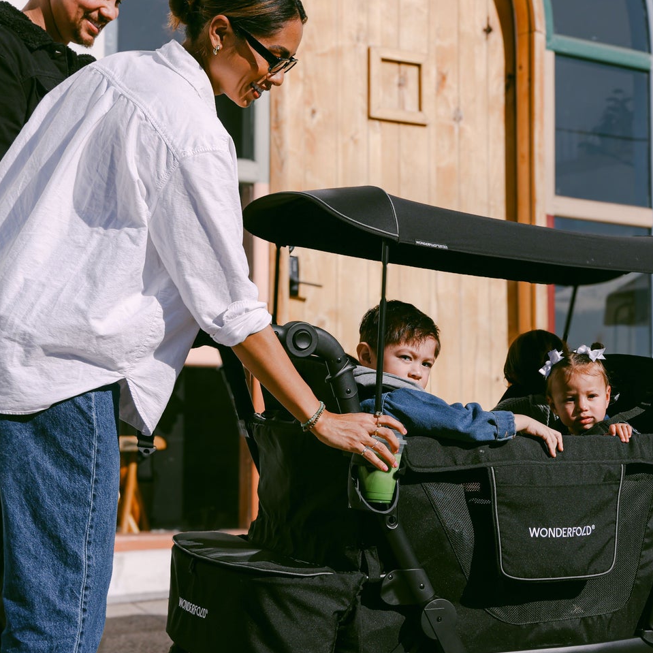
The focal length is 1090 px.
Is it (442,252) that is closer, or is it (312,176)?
(442,252)

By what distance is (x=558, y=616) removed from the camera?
268cm

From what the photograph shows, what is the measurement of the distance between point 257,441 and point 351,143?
277 cm

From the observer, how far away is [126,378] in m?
2.28

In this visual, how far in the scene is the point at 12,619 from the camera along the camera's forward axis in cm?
223

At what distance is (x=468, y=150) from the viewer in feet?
18.6

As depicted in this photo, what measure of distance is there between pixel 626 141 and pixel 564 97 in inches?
19.4

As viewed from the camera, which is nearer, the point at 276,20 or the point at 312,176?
the point at 276,20

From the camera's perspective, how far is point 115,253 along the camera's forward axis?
2.24 m

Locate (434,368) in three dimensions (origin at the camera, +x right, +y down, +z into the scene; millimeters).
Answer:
(537, 206, 5395)

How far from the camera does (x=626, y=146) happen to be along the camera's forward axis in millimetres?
6084

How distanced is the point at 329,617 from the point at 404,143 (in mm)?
3453

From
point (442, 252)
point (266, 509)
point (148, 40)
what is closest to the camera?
point (266, 509)

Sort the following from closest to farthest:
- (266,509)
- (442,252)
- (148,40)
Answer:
(266,509)
(442,252)
(148,40)

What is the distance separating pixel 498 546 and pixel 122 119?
1.28 metres

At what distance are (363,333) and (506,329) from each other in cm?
273

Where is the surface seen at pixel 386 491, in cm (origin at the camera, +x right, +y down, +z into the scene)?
(13, 36, 239)

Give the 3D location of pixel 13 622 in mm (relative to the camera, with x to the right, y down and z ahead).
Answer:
(-640, 606, 2230)

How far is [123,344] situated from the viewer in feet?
7.40

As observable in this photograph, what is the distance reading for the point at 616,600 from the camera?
9.11 feet

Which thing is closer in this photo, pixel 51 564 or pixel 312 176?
pixel 51 564

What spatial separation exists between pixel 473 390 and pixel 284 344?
3.31 meters

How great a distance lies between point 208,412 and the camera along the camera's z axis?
16.8ft
